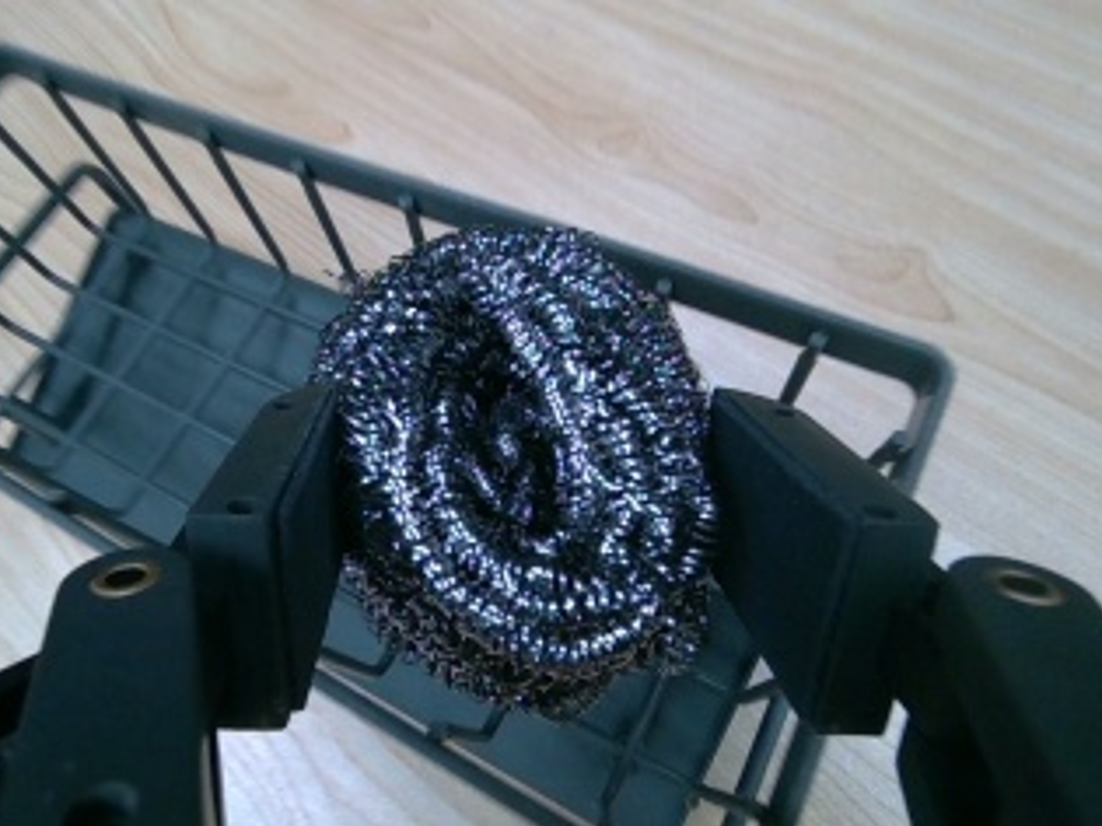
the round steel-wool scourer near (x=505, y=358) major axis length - 6.5 cm
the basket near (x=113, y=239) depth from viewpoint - 23.7 cm
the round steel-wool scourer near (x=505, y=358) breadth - 4.3 cm
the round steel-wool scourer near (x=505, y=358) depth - 9.9 cm
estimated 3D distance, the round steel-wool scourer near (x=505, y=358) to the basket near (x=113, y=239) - 18.6 cm
